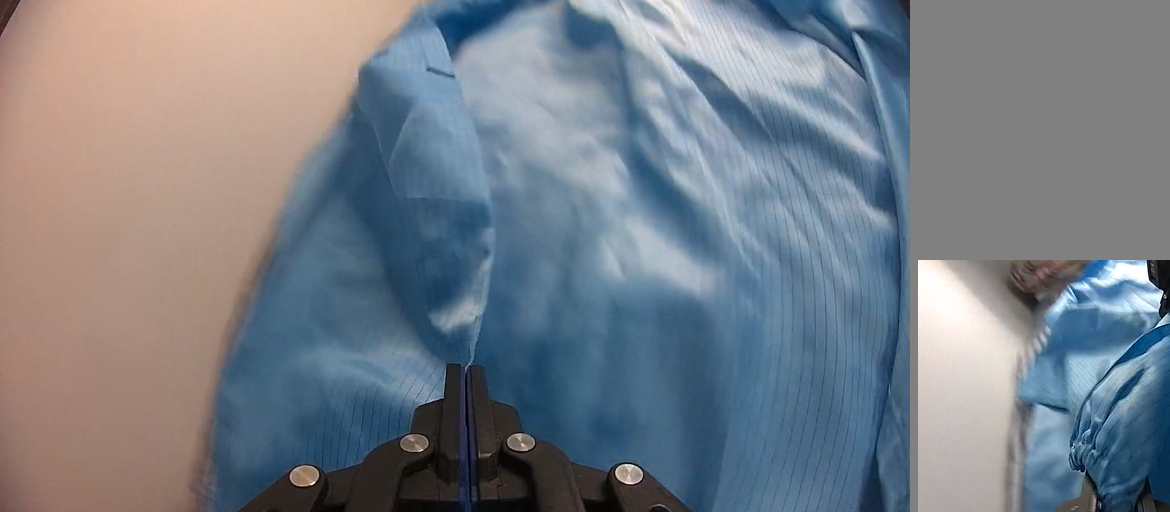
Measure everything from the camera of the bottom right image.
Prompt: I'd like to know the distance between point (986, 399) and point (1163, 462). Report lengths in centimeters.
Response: 38.6 centimeters

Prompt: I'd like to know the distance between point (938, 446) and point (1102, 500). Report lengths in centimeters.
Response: 30.2 centimeters

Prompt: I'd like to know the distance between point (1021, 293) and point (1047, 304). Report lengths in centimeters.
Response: 23.3 centimeters

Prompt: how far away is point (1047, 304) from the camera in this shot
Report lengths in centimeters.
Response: 117.7 centimeters

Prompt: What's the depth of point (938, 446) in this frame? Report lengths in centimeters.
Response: 34.4 centimeters

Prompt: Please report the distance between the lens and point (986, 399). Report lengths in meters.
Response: 0.522 meters

